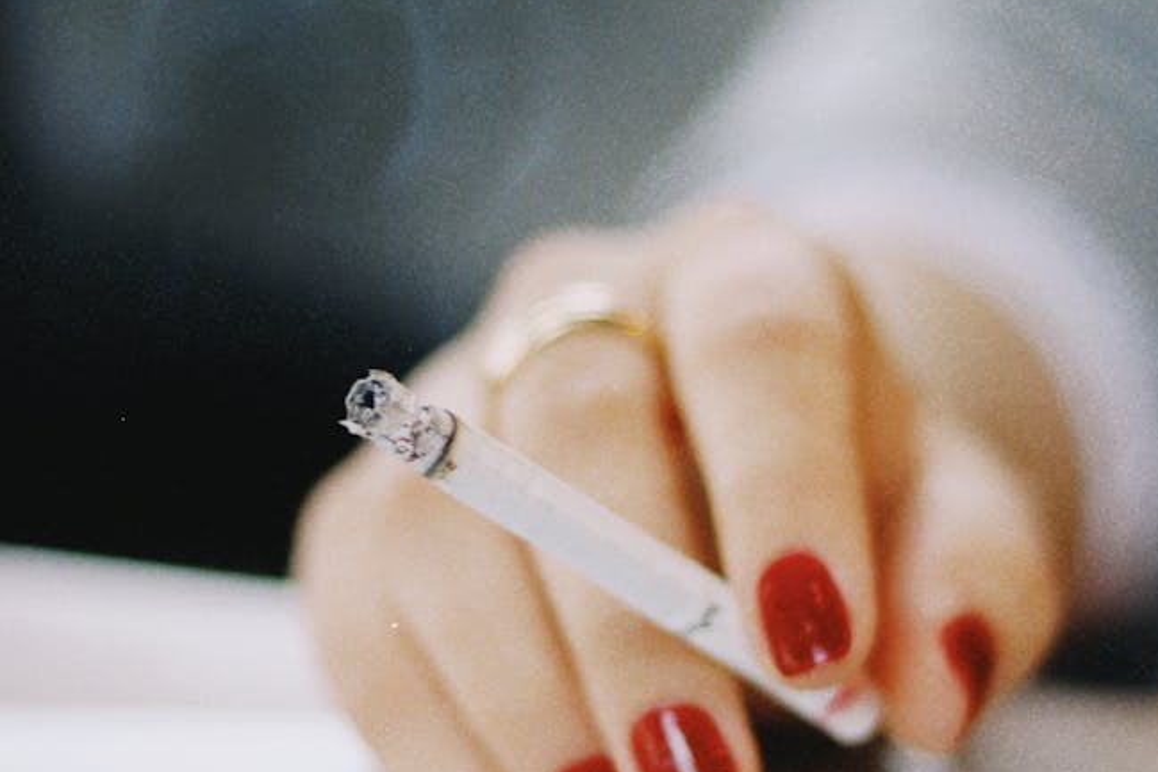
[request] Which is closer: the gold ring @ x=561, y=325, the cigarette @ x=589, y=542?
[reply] the cigarette
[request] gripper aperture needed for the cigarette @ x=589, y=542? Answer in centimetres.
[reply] approximately 0.7 cm
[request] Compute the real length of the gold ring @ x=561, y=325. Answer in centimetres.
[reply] approximately 2.0 cm
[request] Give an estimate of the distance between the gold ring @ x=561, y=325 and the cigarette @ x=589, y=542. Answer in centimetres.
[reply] approximately 6.2 cm
